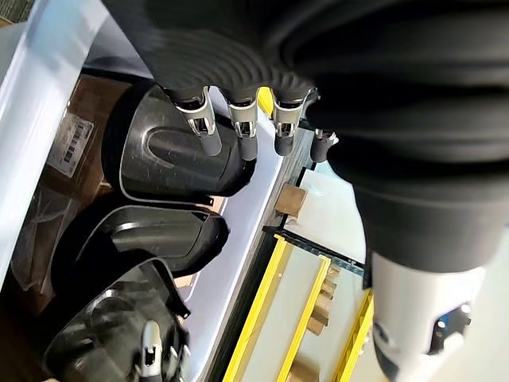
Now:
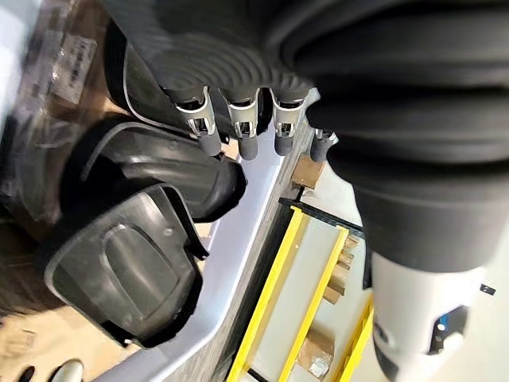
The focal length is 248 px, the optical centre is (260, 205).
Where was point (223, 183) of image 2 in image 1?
[206, 234]
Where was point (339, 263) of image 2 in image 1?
[322, 292]
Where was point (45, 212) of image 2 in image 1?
[35, 281]
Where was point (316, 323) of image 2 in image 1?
[300, 355]
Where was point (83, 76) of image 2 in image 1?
[78, 152]
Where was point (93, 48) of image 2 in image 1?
[90, 129]
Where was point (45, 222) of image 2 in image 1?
[36, 291]
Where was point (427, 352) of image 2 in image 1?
on the gripper
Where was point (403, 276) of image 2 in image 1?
on the gripper
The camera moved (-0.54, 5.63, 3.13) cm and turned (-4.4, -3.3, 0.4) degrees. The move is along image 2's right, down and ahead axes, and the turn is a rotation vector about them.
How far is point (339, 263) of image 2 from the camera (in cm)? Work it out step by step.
In image 1: (322, 292)
Lens distortion: small
Without the rotation = (322, 292) rotated by (4.4, 3.3, -0.4) degrees = (336, 272)
Shift in y = 272 - 263 = 9 px, too small to triangulate
Estimated depth: about 131.5 cm
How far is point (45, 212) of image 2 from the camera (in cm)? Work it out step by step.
In image 1: (35, 281)
Lens distortion: small
Without the rotation = (35, 281) rotated by (4.4, 3.3, -0.4) degrees = (64, 259)
Shift in y = 259 - 212 = 47 px
Pixels from centre = 259 - 205 = 54 px
Depth = (focal length * move down - pixels from centre * move ahead) / shift = (248 * 5.63 - 54 * 3.13) / 47 = (1396.24 - 169.02) / 47 = 1227.22 / 47 = 26.1 cm
